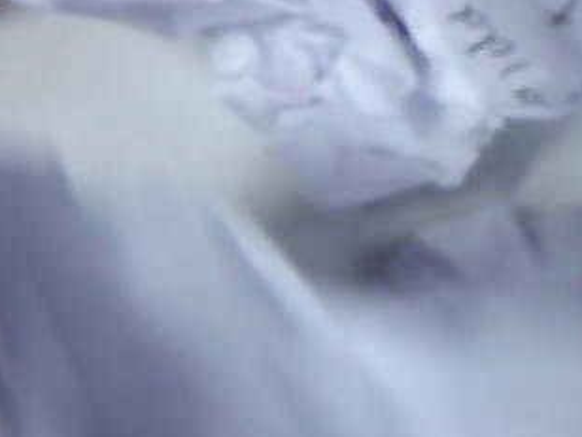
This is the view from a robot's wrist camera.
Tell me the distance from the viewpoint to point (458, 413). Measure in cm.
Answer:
10.8cm
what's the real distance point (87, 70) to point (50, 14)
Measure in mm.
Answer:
11mm
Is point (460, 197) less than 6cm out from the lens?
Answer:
nope
